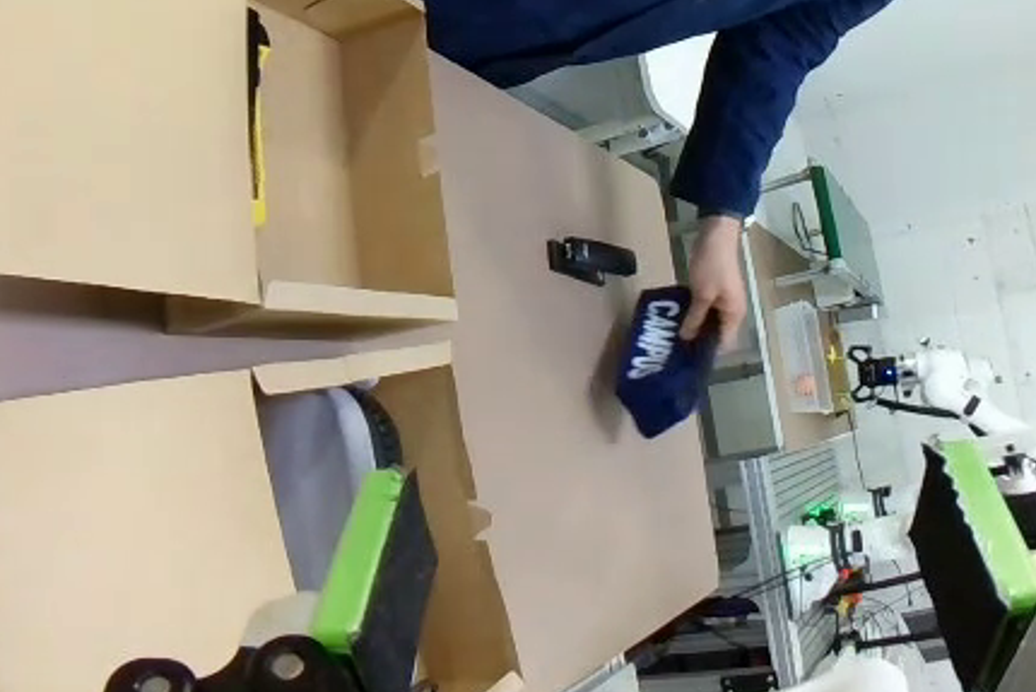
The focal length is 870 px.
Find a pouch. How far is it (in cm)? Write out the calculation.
Position in the image: (663, 358)
Opposite edges: (619, 351), (706, 373)
Span in the image = √((706 − 619)² + (373 − 351)²) = 90 px
True span ≈ 10.0 cm
Depth = focal length × true span ÷ span in the image = 870 × 10.0 ÷ 90 = 96.7 cm
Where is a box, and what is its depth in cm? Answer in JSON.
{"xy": [99, 75], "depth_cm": 34.5}
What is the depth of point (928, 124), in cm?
352.9
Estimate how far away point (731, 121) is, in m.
0.936
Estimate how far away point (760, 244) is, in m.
2.039
